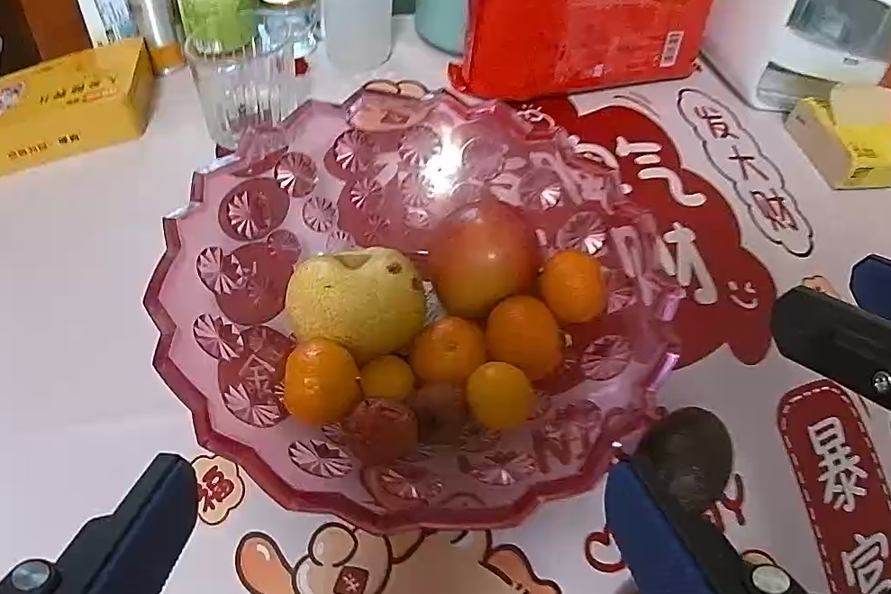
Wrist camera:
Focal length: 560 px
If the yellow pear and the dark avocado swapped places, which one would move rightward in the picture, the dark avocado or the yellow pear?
The yellow pear.
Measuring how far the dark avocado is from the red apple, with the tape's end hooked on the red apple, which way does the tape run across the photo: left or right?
Right.
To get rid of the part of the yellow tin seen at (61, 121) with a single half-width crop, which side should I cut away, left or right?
Left.
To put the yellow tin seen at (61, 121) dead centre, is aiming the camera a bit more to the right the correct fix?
No.
